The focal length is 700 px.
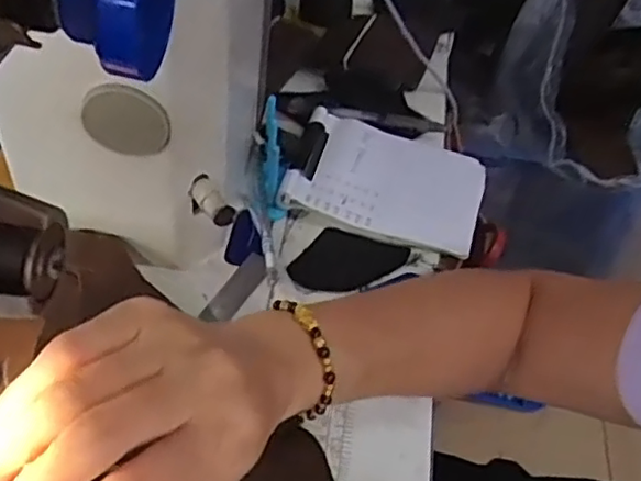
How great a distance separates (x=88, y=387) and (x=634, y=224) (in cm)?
76.7

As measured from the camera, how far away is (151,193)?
42.9 centimetres

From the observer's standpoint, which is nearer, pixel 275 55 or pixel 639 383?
pixel 639 383

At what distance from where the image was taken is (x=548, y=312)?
1.247ft

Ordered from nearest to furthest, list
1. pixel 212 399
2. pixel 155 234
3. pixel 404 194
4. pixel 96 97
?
pixel 212 399, pixel 96 97, pixel 155 234, pixel 404 194

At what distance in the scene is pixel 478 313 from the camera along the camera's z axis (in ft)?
1.244

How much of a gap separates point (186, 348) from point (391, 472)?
22.4 cm

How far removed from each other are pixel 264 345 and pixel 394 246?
0.760ft

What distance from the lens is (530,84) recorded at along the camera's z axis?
751 mm

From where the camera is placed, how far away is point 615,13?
76.5cm

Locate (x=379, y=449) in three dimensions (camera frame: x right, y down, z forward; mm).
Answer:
(35, 125, 415)

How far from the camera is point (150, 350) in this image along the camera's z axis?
218 mm

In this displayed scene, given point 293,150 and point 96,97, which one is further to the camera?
point 293,150

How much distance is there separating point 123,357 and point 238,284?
28.0 cm

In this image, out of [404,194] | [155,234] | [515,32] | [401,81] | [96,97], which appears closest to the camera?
[96,97]

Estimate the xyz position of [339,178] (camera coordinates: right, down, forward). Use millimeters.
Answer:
(14, -48, 533)

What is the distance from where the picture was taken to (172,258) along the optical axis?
0.476 metres

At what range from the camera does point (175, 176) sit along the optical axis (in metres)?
0.419

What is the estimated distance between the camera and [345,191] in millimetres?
525

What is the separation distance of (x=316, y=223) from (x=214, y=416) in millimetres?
312

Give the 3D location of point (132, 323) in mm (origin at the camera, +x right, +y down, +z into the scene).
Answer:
(-61, 27, 226)

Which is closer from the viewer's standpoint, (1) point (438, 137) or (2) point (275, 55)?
(1) point (438, 137)

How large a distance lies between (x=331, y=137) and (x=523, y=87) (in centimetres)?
30.5
